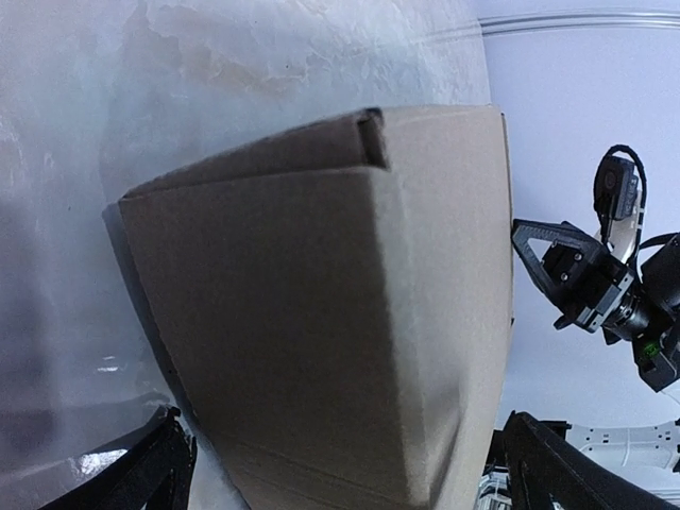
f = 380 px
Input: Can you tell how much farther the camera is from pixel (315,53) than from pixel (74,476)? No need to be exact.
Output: approximately 85 millimetres
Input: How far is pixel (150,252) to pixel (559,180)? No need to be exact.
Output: approximately 728 millimetres
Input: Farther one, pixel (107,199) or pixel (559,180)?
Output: pixel (559,180)
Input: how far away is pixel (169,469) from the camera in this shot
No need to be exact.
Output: approximately 80 millimetres
